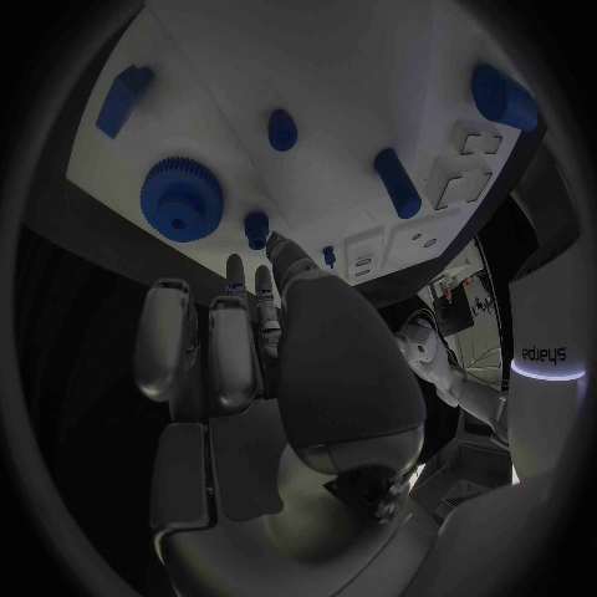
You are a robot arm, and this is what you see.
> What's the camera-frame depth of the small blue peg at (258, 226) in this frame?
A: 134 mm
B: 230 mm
A
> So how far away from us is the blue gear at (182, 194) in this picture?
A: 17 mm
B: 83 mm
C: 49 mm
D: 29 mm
B
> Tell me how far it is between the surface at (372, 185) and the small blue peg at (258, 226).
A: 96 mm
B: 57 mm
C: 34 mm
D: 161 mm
A
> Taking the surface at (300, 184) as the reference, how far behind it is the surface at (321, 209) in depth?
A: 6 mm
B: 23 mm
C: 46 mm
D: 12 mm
B
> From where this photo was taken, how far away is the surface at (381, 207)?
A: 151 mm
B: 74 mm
A
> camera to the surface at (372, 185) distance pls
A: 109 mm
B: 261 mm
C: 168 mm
A
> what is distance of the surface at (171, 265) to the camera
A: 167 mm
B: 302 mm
A
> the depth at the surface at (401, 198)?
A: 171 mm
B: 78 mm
B
